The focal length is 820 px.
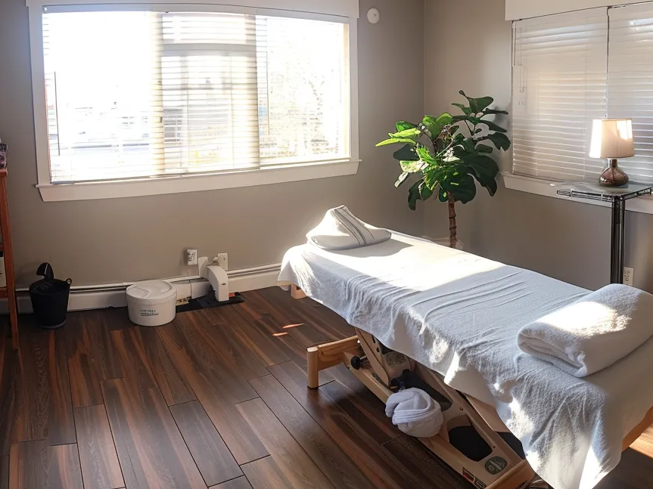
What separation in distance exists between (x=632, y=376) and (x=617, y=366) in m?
0.05

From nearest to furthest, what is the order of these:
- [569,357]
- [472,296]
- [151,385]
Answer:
[569,357] → [472,296] → [151,385]

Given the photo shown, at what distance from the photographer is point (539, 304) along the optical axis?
2859 millimetres

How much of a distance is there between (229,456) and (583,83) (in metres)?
2.63

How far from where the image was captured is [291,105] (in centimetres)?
517

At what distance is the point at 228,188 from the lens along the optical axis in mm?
5009

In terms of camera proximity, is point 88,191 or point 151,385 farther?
point 88,191

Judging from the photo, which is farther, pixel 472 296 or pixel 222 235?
pixel 222 235

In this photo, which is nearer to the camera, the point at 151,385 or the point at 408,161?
the point at 151,385

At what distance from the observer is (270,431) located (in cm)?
317

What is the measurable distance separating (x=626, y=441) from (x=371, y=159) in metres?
3.44

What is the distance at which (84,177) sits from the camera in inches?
185

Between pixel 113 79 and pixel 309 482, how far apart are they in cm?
272

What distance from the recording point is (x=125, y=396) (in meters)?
3.59

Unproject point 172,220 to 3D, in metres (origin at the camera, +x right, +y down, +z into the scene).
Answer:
(-0.87, -0.14, 4.92)

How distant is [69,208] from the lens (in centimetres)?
467

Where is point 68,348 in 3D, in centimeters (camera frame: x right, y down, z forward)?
(-123, 50, 420)

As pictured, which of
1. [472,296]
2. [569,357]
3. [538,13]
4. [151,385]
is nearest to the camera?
[569,357]

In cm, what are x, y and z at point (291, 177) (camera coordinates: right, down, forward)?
(-21, -42, 518)

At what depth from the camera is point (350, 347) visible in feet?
11.8

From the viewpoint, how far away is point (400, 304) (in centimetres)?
293

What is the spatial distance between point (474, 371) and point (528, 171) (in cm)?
251

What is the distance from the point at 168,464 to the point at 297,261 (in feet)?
3.48
